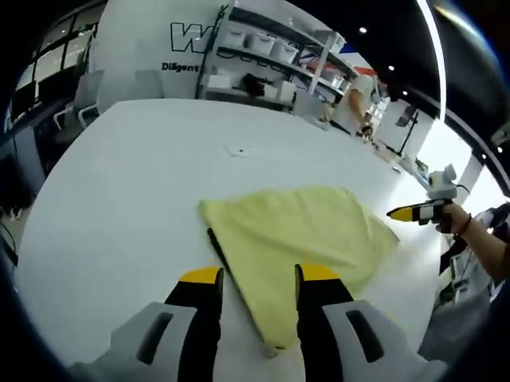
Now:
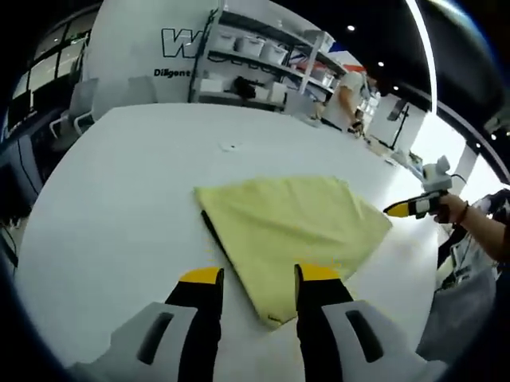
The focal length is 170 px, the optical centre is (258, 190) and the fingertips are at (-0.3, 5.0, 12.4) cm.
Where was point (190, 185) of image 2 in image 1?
[196, 196]
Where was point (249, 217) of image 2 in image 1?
[257, 235]
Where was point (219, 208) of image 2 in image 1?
[226, 225]
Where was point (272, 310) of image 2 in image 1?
[276, 337]
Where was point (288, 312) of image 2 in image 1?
[292, 339]
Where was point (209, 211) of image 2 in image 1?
[215, 228]
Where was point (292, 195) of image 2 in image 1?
[303, 208]
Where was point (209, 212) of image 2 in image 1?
[215, 229]
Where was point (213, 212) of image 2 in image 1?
[220, 229]
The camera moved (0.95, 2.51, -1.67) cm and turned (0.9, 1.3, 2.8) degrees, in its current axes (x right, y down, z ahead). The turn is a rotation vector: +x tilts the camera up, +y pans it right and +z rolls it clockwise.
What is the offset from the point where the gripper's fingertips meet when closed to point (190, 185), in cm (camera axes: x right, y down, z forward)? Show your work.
Same point in image 1: (196, 196)
Lens distortion: small
Without the rotation = (196, 196) rotated by (-0.9, -1.3, -2.8) degrees = (192, 202)
Parallax in y = 202 − 185 = 17 px
Pixels from centre = 202 − 190 = 12 px
Depth = (focal length × move down − pixels from centre × move ahead) ÷ parallax = (170 × 2.51 − 12 × (-1.67)) ÷ 17 = (426.7 − (-20.04)) ÷ 17 = 446.74 ÷ 17 = 26.3 cm
Right of the camera ≈ -11.2 cm
Down from the camera ≈ -0.8 cm
Offset = (right, down, depth) − fingertips = (-11.2, -0.8, 26.3) − (-0.3, 5.0, 12.4) = (-10.9, -5.8, 13.9) cm
Between the fingers? no
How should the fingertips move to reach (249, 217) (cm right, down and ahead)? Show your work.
Same point in image 1: (257, 235)
Lens distortion: small
Without the rotation = (257, 235) rotated by (-0.9, -1.3, -2.8) degrees = (255, 238)
Parallax in y = 238 − 217 = 21 px
Pixels from centre = 238 − 190 = 48 px
Depth = (focal length × move down − pixels from centre × move ahead) ÷ parallax = (170 × 2.51 − 48 × (-1.67)) ÷ 21 = (426.7 − (-80.16)) ÷ 21 = 506.86 ÷ 21 = 24.1 cm
Right of the camera = (x − centre x) × depth ÷ focal length = (249 − 258) × 24.1 ÷ 170 = -1.3 cm
Down from the camera = (y − centre y) × depth ÷ focal length = (217 − 190) × 24.1 ÷ 170 = 3.8 cm
Offset = (right, down, depth) − fingertips = (-1.3, 3.8, 24.1) − (-0.3, 5.0, 12.4) = (-1.0, -1.2, 11.7) cm
Between the fingers? no
